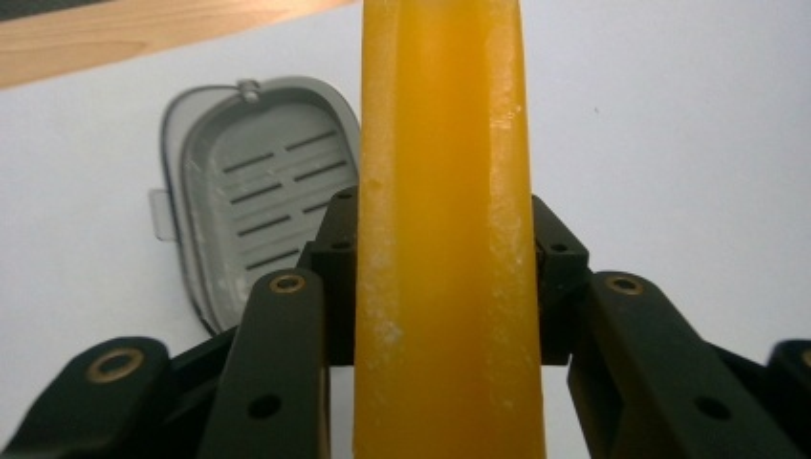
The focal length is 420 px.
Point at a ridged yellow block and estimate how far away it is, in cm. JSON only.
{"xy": [448, 404], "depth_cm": 6.8}
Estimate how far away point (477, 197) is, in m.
0.07
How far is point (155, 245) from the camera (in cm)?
20.5
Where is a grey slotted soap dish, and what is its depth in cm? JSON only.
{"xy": [261, 140], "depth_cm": 19.6}
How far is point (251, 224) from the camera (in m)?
0.19
